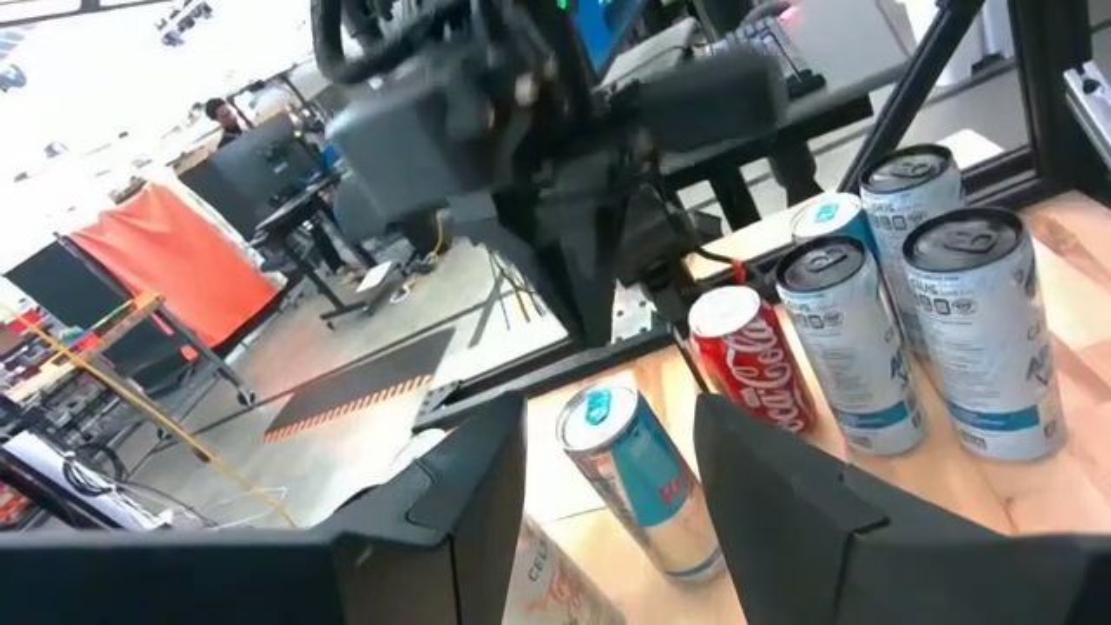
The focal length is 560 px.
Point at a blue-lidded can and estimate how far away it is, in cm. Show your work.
Position in the image: (830, 214)
Opposite edges: (796, 214), (868, 226)
Size in the image = √((868 − 796)² + (226 − 214)²) = 73 px
Real size ≈ 5.2 cm
Distance from the camera = focal length × real size ÷ size in the image = 560 × 5.2 ÷ 73 = 39.9 cm
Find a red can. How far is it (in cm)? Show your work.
Position in the image: (738, 341)
Opposite edges: (716, 378), (789, 347)
Size in the image = √((789 − 716)² + (378 − 347)²) = 79 px
Real size ≈ 5.6 cm
Distance from the camera = focal length × real size ÷ size in the image = 560 × 5.6 ÷ 79 = 39.7 cm
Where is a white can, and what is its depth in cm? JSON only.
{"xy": [827, 275], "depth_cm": 32.9}
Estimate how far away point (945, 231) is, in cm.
30.1
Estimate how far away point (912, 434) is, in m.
0.373
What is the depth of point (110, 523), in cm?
281.6
